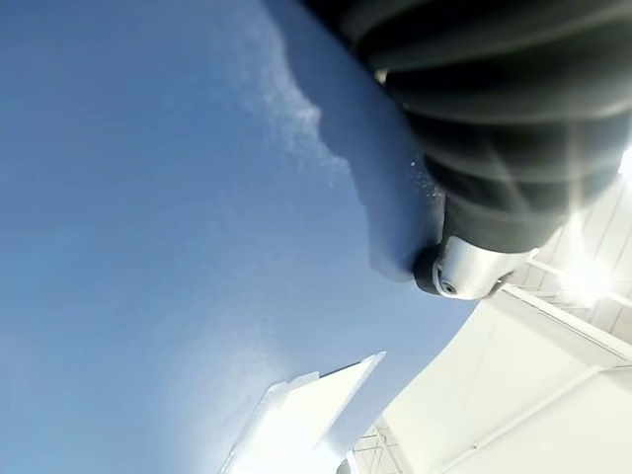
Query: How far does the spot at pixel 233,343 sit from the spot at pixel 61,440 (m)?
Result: 0.050 m.
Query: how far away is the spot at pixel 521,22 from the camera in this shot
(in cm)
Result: 4.2 cm.
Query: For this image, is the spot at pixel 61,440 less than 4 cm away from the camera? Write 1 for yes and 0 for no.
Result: 0
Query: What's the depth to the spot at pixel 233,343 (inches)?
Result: 4.0 in.
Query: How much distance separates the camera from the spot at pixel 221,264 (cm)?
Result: 7.9 cm.
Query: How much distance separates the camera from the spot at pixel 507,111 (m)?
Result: 0.050 m.
